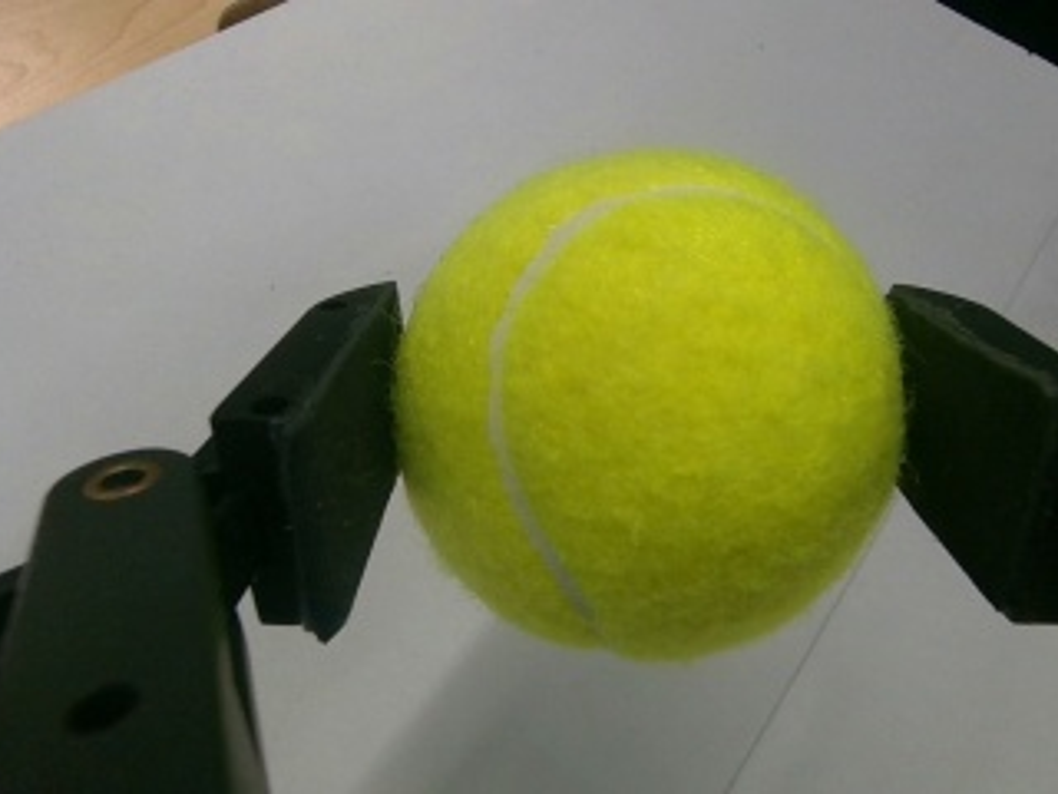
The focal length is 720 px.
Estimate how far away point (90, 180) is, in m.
0.230
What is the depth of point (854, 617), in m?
0.198
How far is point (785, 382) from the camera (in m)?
0.083
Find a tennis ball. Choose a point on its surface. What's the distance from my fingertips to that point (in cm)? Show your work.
Where the fingertips would meet: pixel (626, 366), depth ≈ 10.8 cm
Tennis ball: pixel (649, 401), depth ≈ 8.2 cm
Ahead = object depth − fingertip depth = 8.2 − 10.8 = -2.6 cm
Right of the fingertips ≈ 0.1 cm
Down from the fingertips ≈ 0.5 cm
Total distance = √(ahead² + right² + down²) = √((-2.6)² + 0.1² + 0.5²) = 2.6 cm
